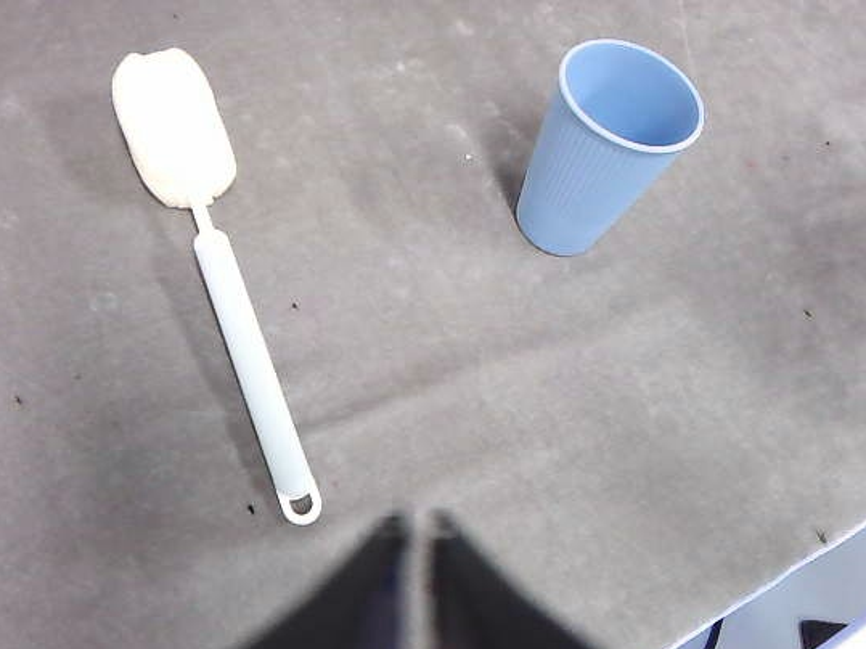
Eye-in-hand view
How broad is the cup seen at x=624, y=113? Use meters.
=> About 0.071 m.
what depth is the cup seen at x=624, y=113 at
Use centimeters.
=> Roughly 42.9 cm.
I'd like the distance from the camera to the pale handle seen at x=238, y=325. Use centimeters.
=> Close to 37.6 cm.
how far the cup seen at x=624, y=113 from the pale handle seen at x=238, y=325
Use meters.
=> Straight line: 0.255 m.
